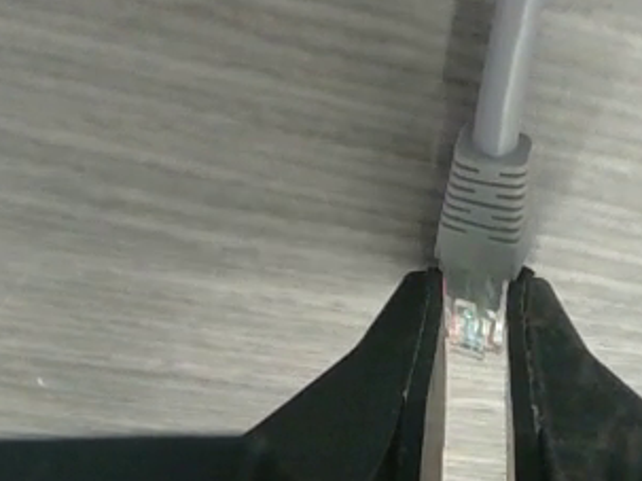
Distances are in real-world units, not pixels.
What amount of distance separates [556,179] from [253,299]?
0.054 meters

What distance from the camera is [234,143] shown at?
5.33 inches

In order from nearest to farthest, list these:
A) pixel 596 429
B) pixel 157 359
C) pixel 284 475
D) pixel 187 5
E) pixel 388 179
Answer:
pixel 284 475
pixel 596 429
pixel 187 5
pixel 388 179
pixel 157 359

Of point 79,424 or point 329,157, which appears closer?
point 329,157

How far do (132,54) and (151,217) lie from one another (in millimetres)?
29

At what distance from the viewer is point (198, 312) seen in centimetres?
15.9

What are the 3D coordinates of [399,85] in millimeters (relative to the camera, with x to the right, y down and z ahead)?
(11, -22, 129)

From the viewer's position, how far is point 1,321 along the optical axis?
0.522 feet

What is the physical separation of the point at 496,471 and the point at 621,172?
0.082 m

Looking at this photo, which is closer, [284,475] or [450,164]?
[284,475]

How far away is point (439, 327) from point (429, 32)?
0.131ft

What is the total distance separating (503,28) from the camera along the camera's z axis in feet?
0.388

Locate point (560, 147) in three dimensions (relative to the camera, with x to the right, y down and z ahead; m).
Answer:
(0.037, -0.014, 0.137)

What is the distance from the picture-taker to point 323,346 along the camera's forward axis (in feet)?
0.546

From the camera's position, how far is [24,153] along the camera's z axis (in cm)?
13.6

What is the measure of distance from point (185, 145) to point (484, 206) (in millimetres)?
44

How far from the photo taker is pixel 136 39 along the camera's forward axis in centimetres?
12.4

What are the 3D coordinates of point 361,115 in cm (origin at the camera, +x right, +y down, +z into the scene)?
(0.6, -1.8, 13.2)

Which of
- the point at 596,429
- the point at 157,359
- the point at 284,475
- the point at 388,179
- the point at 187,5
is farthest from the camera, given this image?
the point at 157,359

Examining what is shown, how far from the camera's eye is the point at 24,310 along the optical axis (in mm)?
158

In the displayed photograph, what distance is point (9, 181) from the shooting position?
0.458 feet
